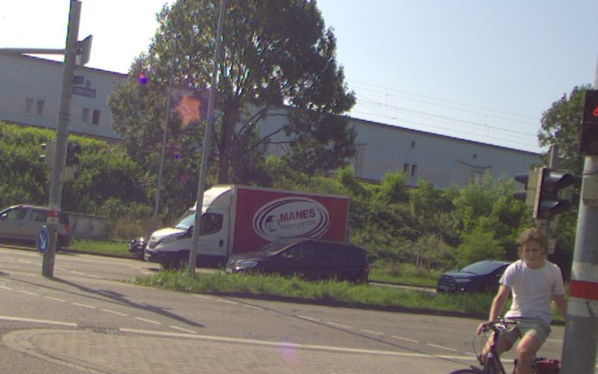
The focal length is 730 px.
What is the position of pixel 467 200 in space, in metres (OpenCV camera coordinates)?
(11.07, 0.97, 50.47)

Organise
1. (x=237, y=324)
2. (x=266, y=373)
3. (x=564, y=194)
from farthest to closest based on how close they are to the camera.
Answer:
(x=237, y=324) > (x=564, y=194) > (x=266, y=373)

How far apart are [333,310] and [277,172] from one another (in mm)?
21221

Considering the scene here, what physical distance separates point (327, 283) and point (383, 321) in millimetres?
2628

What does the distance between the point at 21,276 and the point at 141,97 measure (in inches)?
817

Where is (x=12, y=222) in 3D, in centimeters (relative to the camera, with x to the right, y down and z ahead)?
(-1066, 121, 2595)

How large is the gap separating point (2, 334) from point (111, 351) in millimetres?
1433

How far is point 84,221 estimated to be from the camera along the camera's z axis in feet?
111

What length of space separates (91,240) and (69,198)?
16.2 feet

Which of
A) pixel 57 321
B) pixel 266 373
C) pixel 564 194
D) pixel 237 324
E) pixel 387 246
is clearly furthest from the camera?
pixel 387 246

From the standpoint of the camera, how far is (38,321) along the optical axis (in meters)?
9.82

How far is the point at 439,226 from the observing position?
160 feet

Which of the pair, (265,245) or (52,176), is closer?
(265,245)

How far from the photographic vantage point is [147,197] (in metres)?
39.9

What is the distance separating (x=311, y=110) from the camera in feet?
109

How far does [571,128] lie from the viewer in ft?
147

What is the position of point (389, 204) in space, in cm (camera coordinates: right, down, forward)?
(595, 118, 5050)

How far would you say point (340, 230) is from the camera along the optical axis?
82.8 ft

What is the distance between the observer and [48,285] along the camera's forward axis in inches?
578

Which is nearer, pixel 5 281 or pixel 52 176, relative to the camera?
pixel 5 281

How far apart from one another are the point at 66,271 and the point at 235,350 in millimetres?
10243

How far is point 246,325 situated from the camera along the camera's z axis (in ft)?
42.2

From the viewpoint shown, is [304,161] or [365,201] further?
[365,201]
